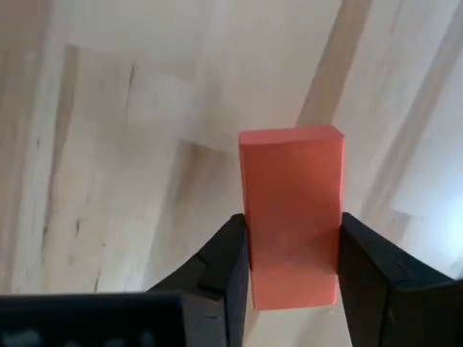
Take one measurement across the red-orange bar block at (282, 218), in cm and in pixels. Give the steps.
Real size ≈ 2.8 cm
Edges: (246, 221), (340, 215)
Size in pixels = √((340 − 246)² + (221 − 215)²) = 94 px
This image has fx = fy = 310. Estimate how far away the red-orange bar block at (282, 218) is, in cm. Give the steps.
Depth = focal length × real size ÷ size in pixels = 310 × 2.8 ÷ 94 = 9.2 cm
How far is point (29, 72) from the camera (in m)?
0.12
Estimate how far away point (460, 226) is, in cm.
15.8
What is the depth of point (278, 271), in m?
0.10
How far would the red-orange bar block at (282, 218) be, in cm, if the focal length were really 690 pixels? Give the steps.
Depth = focal length × real size ÷ size in pixels = 690 × 2.8 ÷ 94 = 20.6 cm
